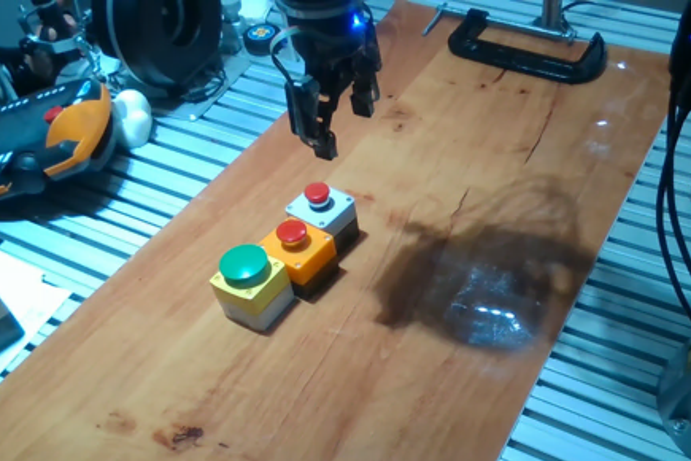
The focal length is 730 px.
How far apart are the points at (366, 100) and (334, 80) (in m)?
0.093
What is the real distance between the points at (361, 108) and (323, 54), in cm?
14.1
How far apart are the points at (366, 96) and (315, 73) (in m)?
0.108
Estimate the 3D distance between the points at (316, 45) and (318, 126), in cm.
8.7
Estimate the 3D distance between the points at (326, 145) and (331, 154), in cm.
1.4
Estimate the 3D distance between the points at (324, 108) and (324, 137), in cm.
3.3
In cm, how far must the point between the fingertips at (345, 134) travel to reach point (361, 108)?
4.4
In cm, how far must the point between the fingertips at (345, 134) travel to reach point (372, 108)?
4.7
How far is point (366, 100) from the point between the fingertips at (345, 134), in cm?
4.8
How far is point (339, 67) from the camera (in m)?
0.767
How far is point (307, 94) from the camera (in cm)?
72.9
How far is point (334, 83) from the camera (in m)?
0.764
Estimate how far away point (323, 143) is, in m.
0.795
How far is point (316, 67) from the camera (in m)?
0.740
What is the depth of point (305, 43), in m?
0.725
